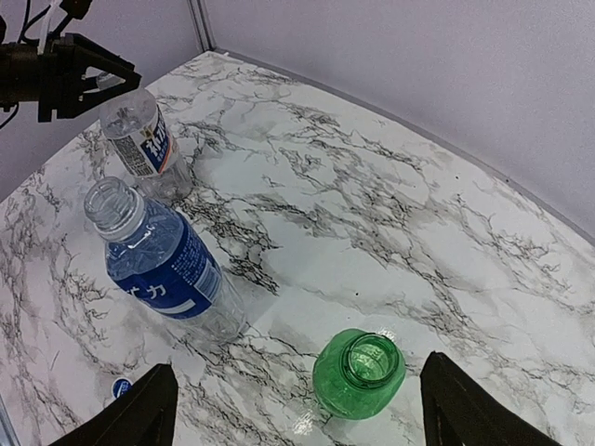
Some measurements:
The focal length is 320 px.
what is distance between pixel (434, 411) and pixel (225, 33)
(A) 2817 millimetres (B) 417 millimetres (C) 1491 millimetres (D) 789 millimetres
D
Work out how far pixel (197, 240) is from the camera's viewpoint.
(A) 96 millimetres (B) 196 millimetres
B
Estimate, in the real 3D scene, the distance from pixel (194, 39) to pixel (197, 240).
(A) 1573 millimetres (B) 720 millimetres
B
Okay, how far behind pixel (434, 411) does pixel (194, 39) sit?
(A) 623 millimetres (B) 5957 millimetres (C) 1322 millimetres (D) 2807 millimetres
A
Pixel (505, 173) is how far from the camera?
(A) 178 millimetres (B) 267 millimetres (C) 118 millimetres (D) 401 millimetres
D
